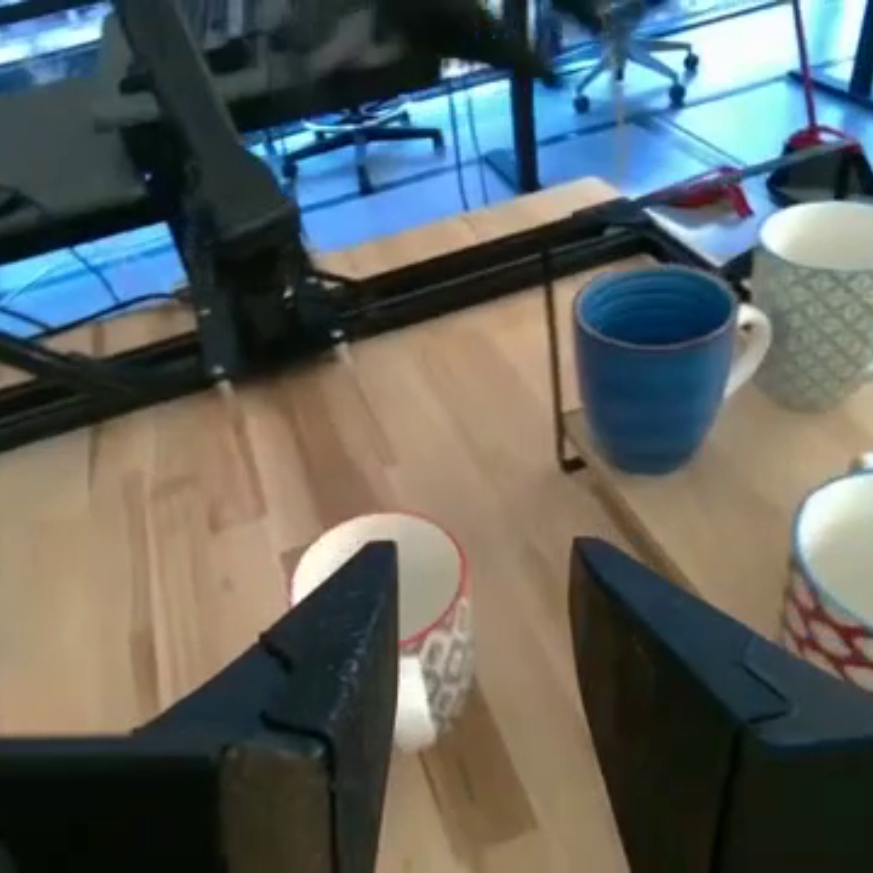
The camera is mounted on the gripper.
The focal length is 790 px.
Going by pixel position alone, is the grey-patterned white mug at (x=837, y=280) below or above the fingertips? above
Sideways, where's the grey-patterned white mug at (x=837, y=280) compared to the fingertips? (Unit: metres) 0.22 m to the right
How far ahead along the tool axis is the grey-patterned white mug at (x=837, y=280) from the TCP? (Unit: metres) 0.33 m
